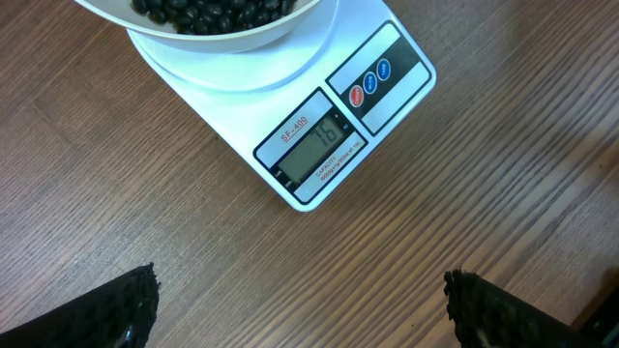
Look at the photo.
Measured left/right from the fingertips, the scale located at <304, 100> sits 0.4 cm left.
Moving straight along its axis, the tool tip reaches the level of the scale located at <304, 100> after 15.1 cm.
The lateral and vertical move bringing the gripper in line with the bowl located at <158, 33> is 6.3 cm left and 6.8 cm up.
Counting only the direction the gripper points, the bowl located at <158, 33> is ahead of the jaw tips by 7.2 cm.
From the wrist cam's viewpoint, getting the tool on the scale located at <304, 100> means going up.
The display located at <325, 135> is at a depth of 22.8 cm.
